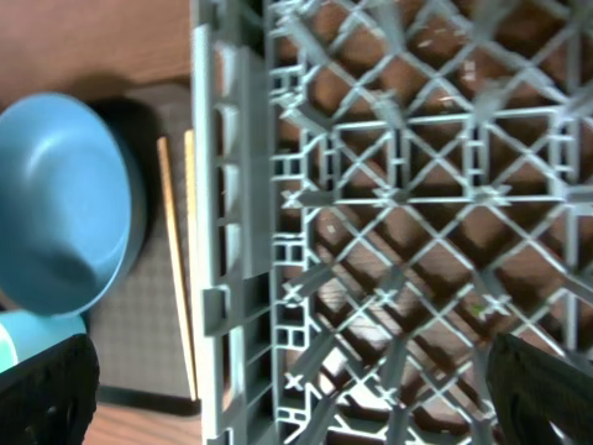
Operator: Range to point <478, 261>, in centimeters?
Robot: 28.0 cm.
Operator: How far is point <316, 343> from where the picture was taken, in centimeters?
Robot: 28.4 cm.
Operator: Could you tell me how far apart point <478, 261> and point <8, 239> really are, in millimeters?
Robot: 436 mm.
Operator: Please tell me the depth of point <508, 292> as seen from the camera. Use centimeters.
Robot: 27.3 cm.
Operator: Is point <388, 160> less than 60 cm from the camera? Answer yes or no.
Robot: Yes.
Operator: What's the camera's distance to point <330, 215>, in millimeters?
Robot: 314 mm.
